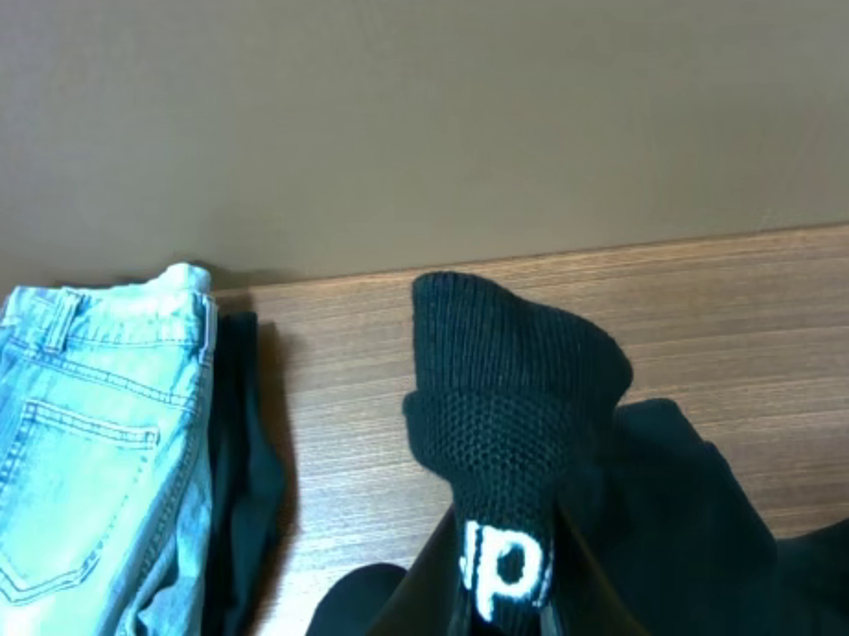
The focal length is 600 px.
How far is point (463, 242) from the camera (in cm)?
51.3
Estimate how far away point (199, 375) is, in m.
0.431
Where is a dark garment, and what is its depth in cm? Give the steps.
Pixel: (244, 459)
Opposite edges: (213, 474), (284, 476)
Size in the image = √((284 - 213)² + (476 - 474)²) = 71 px
Actual size ≈ 4.9 cm
Distance from the camera = focal length · actual size / size in the image = 600 · 4.9 / 71 = 41.4 cm
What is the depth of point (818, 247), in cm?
50.9
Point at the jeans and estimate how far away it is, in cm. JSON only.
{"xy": [67, 494], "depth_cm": 43.9}
